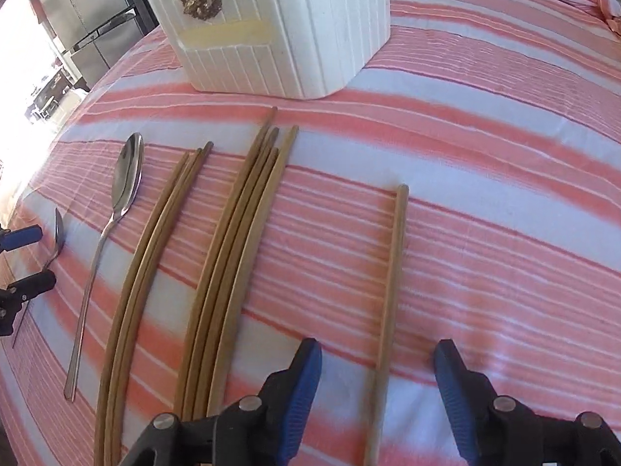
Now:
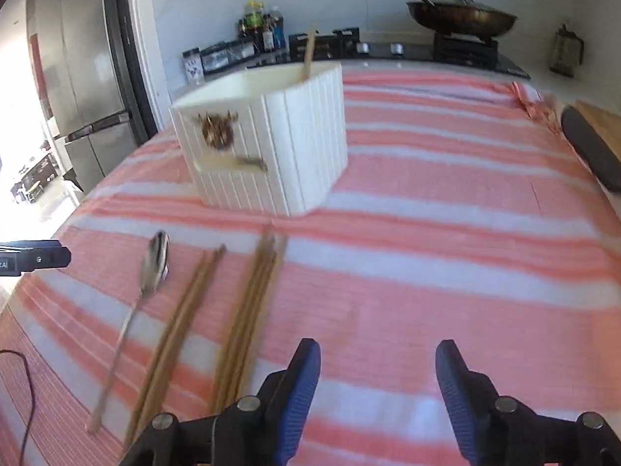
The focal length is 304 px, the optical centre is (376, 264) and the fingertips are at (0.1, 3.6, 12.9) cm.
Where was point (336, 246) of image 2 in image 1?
[366, 144]
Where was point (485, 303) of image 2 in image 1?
[570, 264]
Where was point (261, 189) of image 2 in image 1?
[264, 64]
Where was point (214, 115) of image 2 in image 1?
out of view
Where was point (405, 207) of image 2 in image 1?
[468, 99]
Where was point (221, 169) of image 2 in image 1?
[210, 43]
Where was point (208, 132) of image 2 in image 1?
out of view
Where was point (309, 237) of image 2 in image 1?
[327, 129]
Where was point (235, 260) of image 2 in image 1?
[223, 163]
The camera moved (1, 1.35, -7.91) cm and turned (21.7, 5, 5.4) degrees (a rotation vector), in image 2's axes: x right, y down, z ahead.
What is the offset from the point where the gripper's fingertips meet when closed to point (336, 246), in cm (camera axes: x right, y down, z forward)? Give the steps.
Match in image 1: (366, 144)
Lens distortion: too large to triangulate
Estimated depth ≈ 25.5 cm
Right of the camera = (x − centre x) × depth ÷ focal length = (336 − 376) × 25.5 ÷ 304 = -3.4 cm
Down from the camera = (y − centre y) × depth ÷ focal length = (246 − 264) × 25.5 ÷ 304 = -1.5 cm
From the fingertips = (right, down, depth) − fingertips = (-3.4, -1.5, 25.5) − (0.1, 3.6, 12.9) = (-3.5, -5.1, 12.6) cm
Between the fingers? no
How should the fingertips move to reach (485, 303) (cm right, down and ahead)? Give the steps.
Match in image 1: (570, 264)
Lens distortion: too large to triangulate
Estimated depth ≈ 21.2 cm
Right of the camera ≈ 8.0 cm
Down from the camera ≈ 2.9 cm
From the fingertips = (right, down, depth) − fingertips = (8.0, 2.9, 21.2) − (0.1, 3.6, 12.9) = (7.9, -0.7, 8.3) cm
Between the fingers? no
